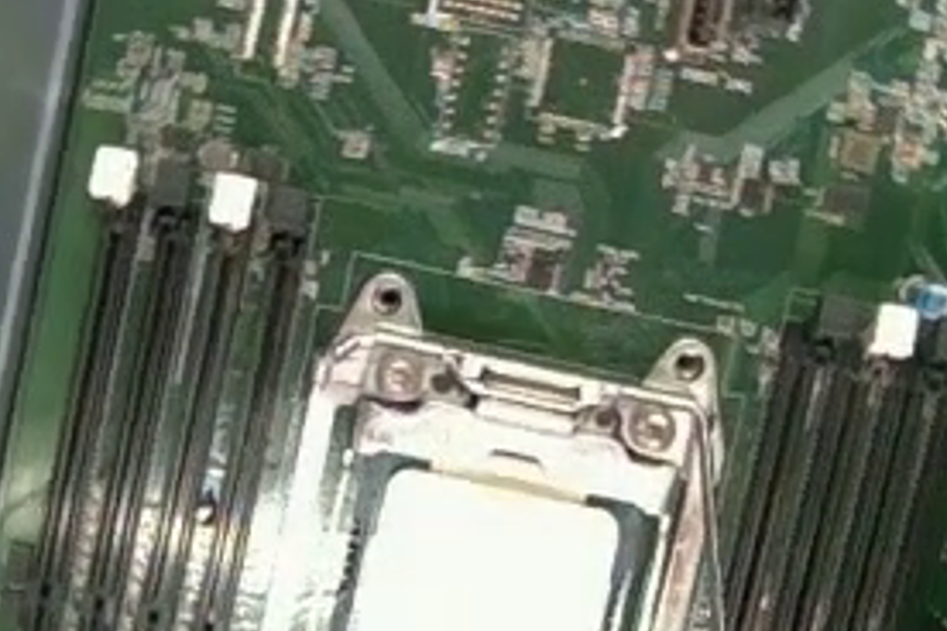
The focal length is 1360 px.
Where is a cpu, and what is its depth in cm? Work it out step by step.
Position in the image: (482, 588)
Endpoints: (358, 575), (606, 630)
Size in the image = √((606 - 358)² + (630 - 575)²) = 254 px
Actual size ≈ 4.7 cm
Distance = focal length · actual size / size in the image = 1360 · 4.7 / 254 = 25.2 cm
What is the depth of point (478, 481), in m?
0.247
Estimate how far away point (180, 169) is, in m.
0.232
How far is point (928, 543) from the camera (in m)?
0.249
